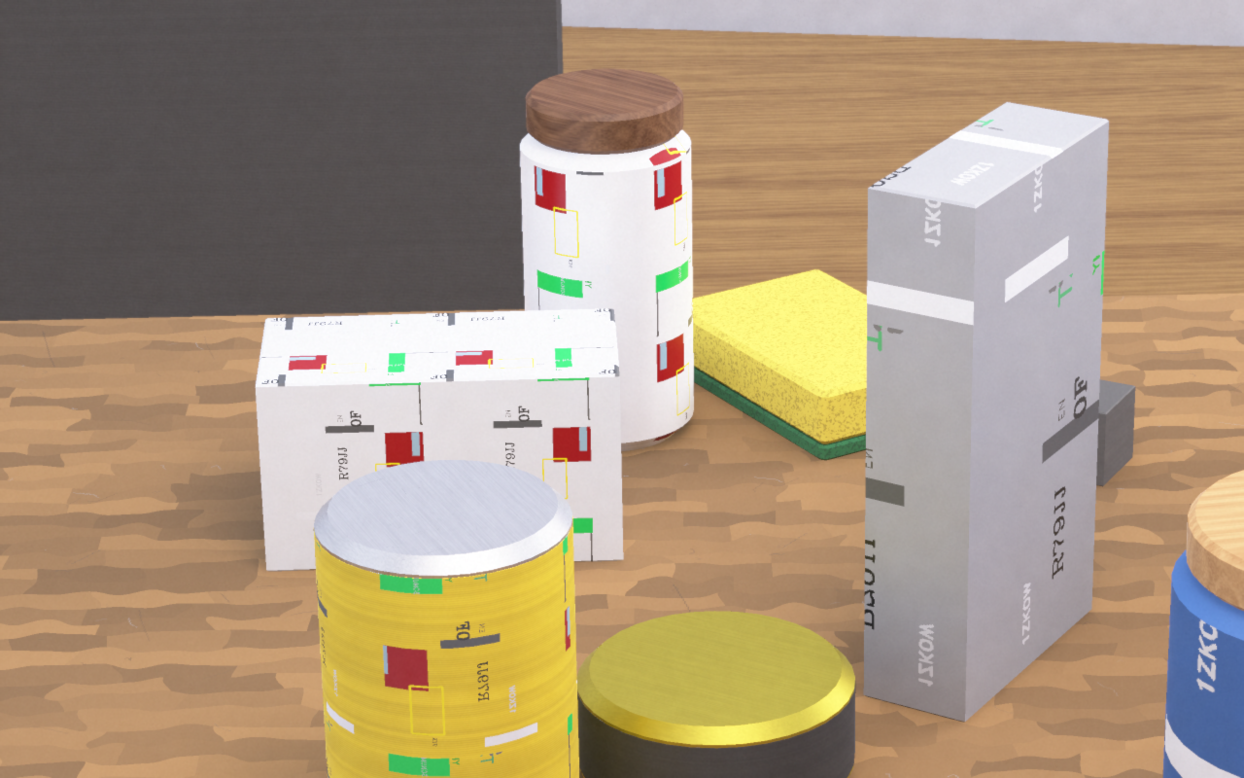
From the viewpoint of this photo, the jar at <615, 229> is 131.7 cm away.
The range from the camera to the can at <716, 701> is 109.7 cm.
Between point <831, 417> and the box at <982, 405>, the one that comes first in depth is the box at <982, 405>.
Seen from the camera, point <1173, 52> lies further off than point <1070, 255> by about 336.6 cm.
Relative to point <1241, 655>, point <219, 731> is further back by 18.6 cm.
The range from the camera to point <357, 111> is 263.4 cm.
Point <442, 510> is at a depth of 104.7 cm.
